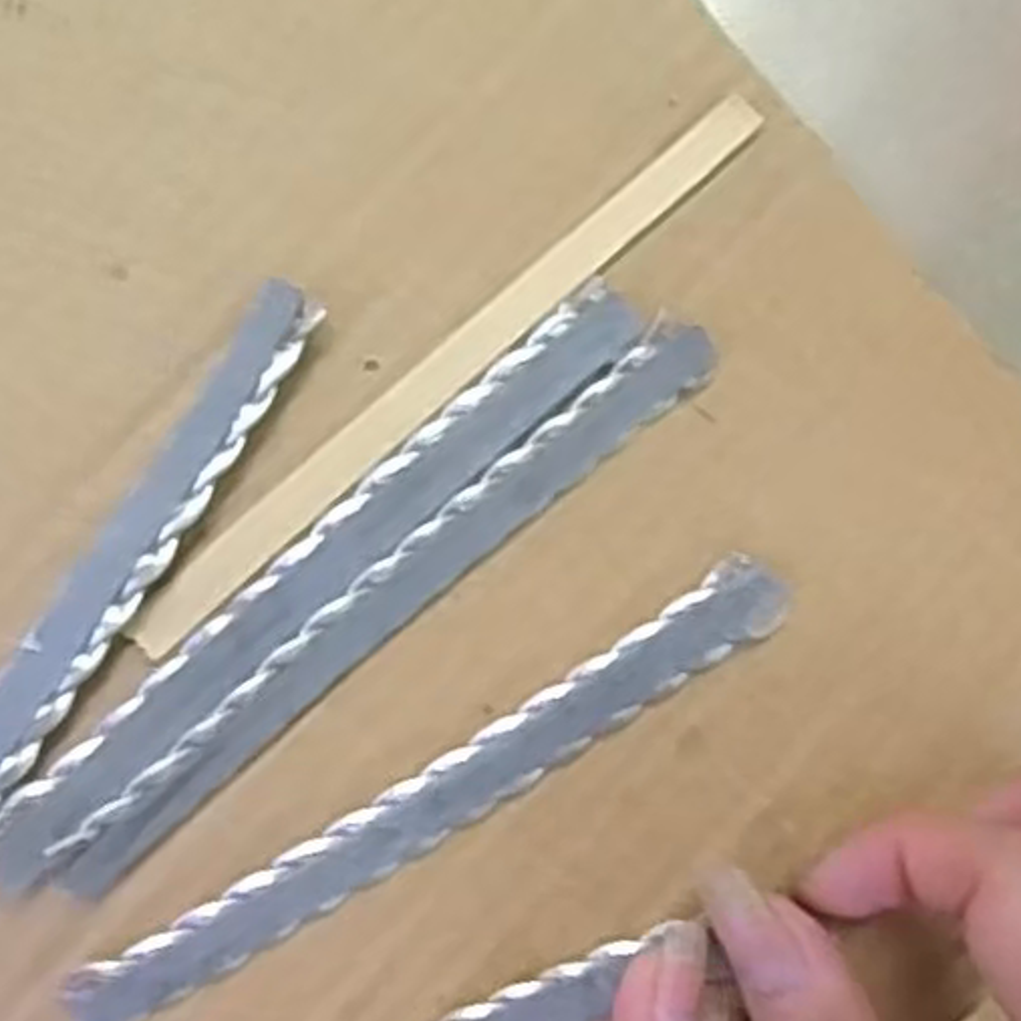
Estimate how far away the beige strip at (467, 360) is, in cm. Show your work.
Edge pixels: (137, 643), (750, 101)
Physical size ~ 13.5 cm
Size in the image = sqrt((750 - 137)**2 + (643 - 101)**2) = 818 px
Focal length ~ 1400 px
Distance = focal length * physical size / size in the image = 1400 * 13.5 / 818 = 23.1 cm
